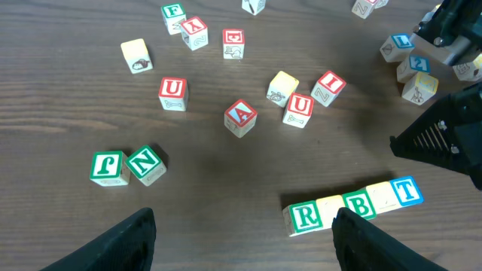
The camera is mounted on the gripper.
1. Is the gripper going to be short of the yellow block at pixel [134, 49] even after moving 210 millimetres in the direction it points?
yes
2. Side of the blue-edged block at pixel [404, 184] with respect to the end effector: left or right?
Confirmed: right.
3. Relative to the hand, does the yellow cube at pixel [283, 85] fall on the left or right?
I'd say right.
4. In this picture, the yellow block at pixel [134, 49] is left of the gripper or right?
The answer is left.
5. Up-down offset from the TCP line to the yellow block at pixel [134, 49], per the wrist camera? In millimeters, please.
A correction of 33 millimetres up.
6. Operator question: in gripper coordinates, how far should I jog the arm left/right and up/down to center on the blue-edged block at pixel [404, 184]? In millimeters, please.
Go 181 millimetres right and 96 millimetres down.
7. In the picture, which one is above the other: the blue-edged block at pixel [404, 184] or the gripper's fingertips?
In the picture, the blue-edged block at pixel [404, 184] is above the gripper's fingertips.
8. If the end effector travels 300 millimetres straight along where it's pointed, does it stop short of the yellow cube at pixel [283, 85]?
no
